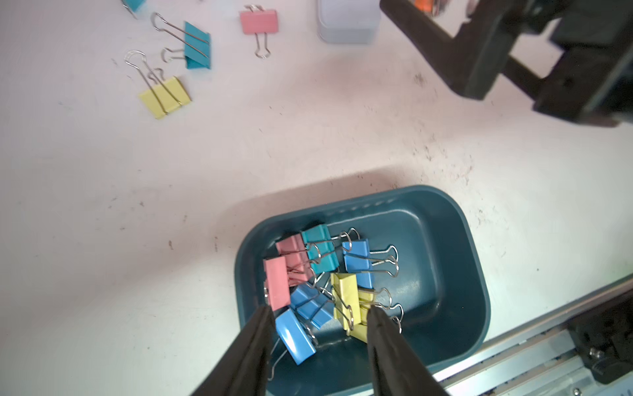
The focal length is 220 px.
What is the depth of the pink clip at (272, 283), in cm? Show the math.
Actual size ~ 2.7 cm
Edges: (264, 285), (288, 281)
Size in the image = sqrt((288 - 264)**2 + (285 - 281)**2) = 24 px
Distance = focal length * actual size / size in the image = 220 * 2.7 / 24 = 24.8 cm
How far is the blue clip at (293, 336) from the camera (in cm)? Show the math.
Actual size ~ 2.5 cm
Edges: (284, 343), (304, 330)
Size in the image = sqrt((304 - 284)**2 + (343 - 330)**2) = 24 px
Distance = focal length * actual size / size in the image = 220 * 2.5 / 24 = 22.9 cm
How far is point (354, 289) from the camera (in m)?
0.251
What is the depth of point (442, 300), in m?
0.270
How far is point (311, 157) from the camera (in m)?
0.303
